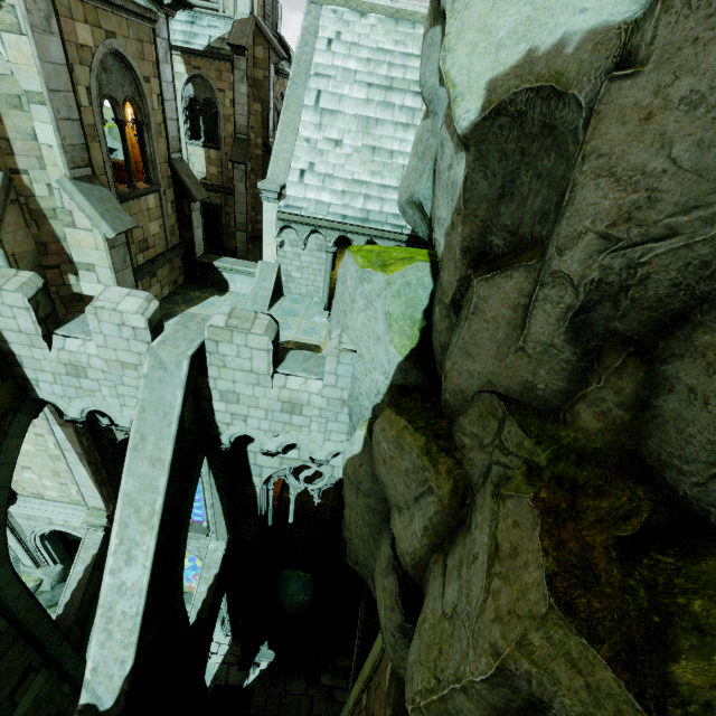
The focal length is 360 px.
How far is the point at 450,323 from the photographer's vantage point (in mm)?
5512

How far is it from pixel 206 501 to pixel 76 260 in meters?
8.31

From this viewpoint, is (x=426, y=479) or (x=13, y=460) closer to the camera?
(x=426, y=479)

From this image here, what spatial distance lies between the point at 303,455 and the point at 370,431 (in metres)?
4.18

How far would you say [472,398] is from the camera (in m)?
4.85

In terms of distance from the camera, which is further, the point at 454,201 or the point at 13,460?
the point at 13,460

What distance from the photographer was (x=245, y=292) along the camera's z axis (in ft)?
43.1

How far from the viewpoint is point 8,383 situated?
7.96m

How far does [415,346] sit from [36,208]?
8.63m

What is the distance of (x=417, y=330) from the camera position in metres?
6.25

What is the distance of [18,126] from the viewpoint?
6961 mm

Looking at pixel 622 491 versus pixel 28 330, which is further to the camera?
pixel 28 330

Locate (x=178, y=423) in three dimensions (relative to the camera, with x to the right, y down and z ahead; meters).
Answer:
(-3.51, 1.28, 7.00)

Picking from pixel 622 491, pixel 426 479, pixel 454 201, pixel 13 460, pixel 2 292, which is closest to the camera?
pixel 622 491

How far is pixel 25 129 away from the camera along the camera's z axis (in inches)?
277

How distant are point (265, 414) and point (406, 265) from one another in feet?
15.0

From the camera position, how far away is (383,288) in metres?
6.05

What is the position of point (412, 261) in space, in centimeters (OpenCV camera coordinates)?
(92, -164, 607)

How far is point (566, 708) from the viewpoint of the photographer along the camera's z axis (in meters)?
2.71

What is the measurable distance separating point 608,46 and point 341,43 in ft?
43.7

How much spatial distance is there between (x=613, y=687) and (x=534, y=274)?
3522 millimetres

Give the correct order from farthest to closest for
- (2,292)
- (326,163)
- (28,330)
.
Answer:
(326,163) → (28,330) → (2,292)

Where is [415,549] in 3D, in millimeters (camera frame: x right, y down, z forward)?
(829, 2759, 5148)
